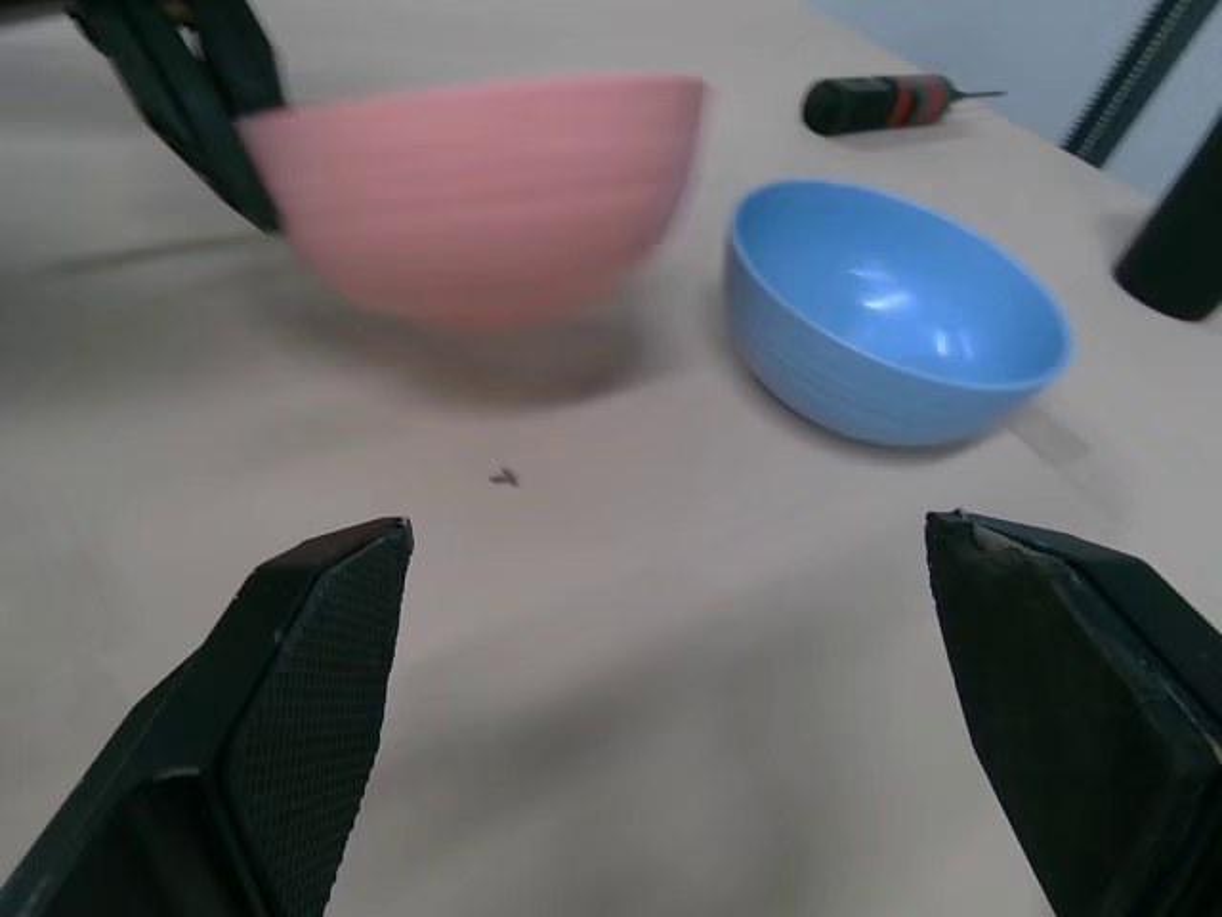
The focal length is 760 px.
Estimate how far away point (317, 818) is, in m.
0.069
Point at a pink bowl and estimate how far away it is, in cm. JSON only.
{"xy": [493, 205], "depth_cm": 18.9}
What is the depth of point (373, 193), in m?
0.186
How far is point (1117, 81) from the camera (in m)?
0.733
